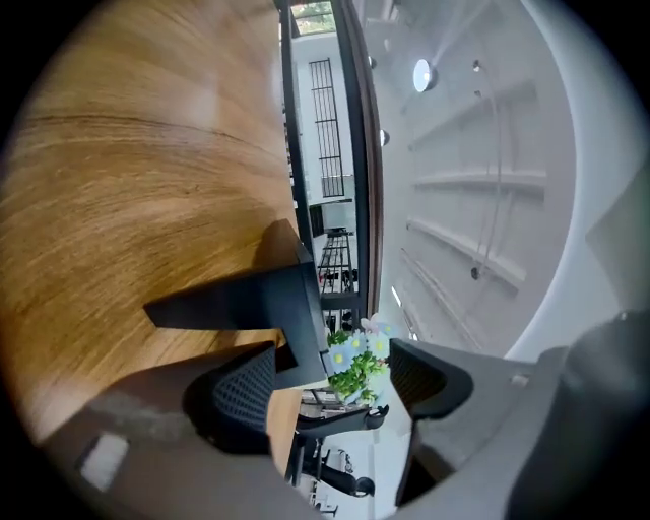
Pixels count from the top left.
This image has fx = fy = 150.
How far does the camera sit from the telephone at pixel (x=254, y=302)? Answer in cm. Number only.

9.3

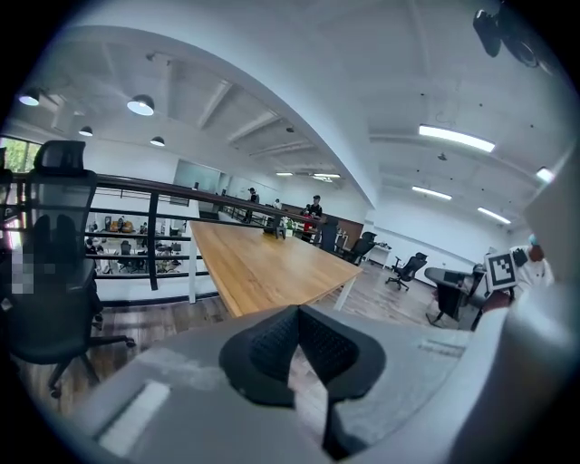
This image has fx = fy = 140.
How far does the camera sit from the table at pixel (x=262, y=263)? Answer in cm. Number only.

62.8

